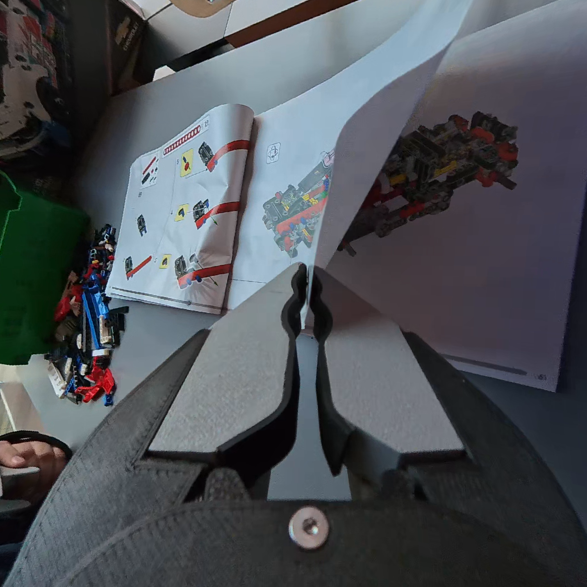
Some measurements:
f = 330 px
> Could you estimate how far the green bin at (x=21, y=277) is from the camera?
21.5 inches from the camera.
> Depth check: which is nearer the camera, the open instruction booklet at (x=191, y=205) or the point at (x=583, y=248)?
The point at (x=583, y=248) is the nearer one.
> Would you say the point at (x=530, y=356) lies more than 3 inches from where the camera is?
Yes.
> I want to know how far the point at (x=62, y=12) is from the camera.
Close to 20.1 inches.
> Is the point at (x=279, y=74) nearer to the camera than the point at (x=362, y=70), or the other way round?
The point at (x=362, y=70) is in front.
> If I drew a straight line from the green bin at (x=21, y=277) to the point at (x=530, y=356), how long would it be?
Estimated: 26.5 inches.
